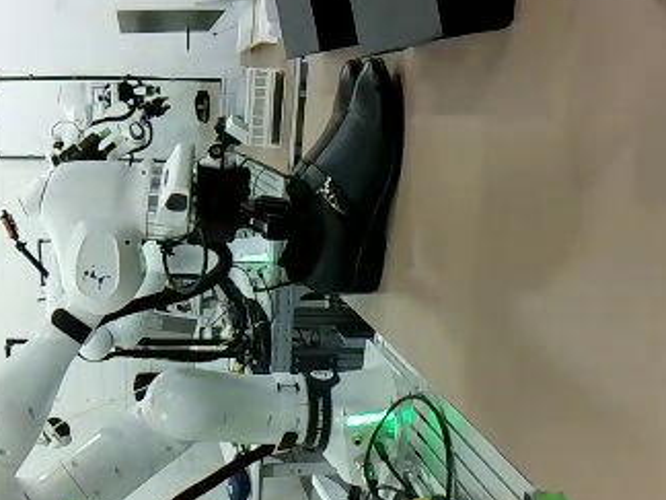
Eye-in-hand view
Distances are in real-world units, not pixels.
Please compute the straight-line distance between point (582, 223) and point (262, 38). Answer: around 196.5cm
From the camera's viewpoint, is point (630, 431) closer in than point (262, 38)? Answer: yes
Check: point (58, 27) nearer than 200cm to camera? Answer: no
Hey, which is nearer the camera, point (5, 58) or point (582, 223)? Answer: point (582, 223)
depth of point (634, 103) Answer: around 42.6cm
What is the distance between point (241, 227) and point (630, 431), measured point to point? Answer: around 55.2cm
